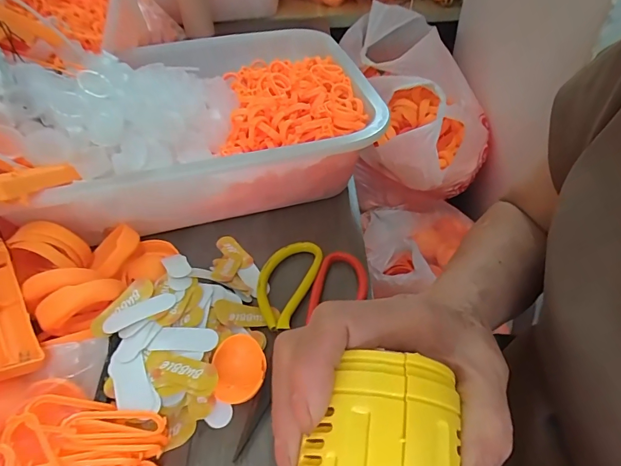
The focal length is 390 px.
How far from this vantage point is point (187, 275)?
316mm

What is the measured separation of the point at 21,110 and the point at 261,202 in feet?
0.775

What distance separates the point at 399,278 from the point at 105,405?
339 millimetres

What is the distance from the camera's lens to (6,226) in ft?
1.130

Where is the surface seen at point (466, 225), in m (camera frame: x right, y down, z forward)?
(0.269, -0.013, 0.653)

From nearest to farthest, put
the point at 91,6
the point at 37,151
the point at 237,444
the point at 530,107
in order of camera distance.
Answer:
1. the point at 237,444
2. the point at 37,151
3. the point at 91,6
4. the point at 530,107

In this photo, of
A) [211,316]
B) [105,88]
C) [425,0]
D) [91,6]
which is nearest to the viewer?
[211,316]

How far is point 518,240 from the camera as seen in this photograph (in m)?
0.283

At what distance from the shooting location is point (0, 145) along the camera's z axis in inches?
13.30

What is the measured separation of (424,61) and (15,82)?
622 mm

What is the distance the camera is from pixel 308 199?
402 mm

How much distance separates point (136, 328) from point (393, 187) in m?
0.532

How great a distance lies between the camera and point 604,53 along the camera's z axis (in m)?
0.227

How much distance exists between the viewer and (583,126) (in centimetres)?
23.0

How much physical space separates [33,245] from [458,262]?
0.326 meters

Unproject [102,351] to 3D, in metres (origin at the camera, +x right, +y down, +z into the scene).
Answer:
(-0.148, 0.085, 0.284)

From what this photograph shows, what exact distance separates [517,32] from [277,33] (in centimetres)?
36.7

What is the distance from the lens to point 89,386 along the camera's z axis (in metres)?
0.263

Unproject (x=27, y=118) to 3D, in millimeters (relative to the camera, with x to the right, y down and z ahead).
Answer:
(-261, -106, 375)

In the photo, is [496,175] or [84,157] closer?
[84,157]

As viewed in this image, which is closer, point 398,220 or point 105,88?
point 105,88

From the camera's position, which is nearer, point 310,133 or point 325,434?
point 325,434

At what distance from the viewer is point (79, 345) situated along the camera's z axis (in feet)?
0.923
